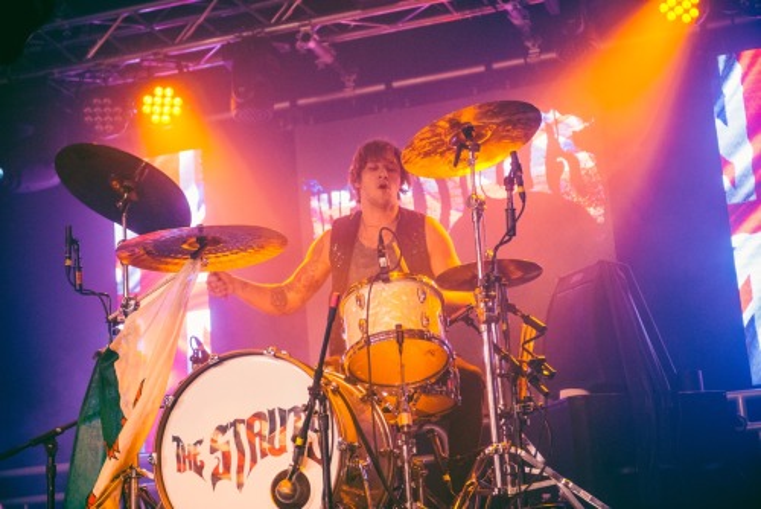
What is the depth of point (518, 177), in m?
4.500
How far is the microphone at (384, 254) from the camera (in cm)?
430.1
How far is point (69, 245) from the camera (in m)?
4.734
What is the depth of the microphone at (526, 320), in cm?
458.6
